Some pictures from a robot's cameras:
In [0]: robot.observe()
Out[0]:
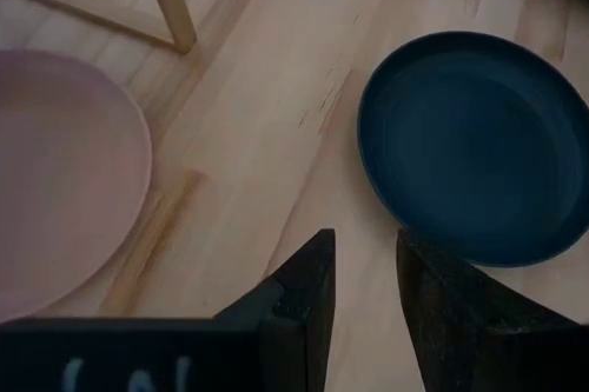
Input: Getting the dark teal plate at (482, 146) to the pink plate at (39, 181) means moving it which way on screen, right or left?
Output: left
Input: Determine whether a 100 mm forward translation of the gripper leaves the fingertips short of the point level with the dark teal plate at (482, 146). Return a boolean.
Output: True
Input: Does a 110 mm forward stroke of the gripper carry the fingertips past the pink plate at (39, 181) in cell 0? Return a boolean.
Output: False
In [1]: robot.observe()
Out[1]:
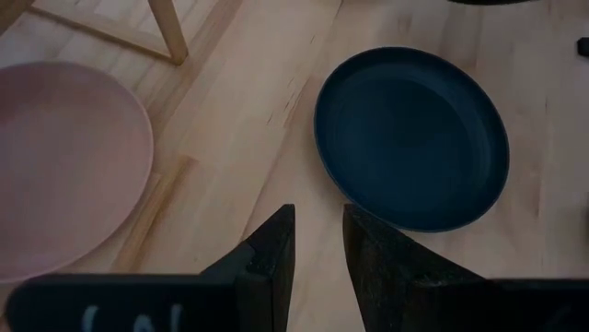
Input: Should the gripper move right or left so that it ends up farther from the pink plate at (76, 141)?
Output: right
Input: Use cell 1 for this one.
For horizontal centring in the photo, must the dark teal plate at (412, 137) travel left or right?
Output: left
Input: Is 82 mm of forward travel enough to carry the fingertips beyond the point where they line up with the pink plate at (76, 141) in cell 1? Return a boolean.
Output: False
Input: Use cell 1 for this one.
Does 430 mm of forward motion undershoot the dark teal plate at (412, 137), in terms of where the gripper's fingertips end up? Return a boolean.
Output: False
